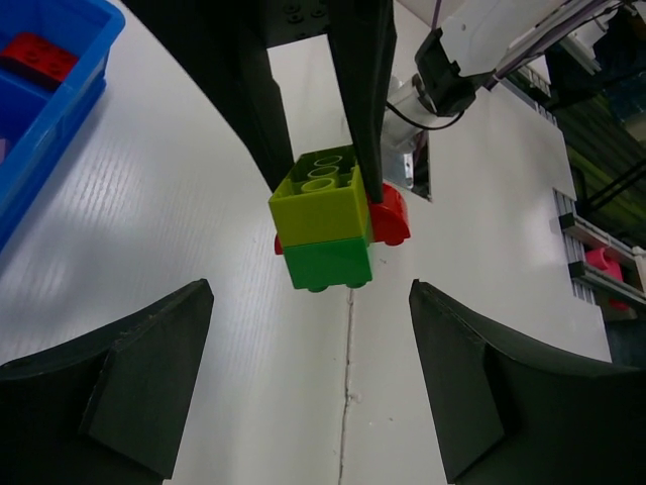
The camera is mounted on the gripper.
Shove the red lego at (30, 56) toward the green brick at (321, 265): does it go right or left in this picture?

Right.

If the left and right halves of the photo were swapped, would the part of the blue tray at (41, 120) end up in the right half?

Yes.

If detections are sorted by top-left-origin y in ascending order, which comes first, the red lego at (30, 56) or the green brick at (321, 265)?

The red lego.

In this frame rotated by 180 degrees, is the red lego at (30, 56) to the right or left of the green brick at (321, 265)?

Right.

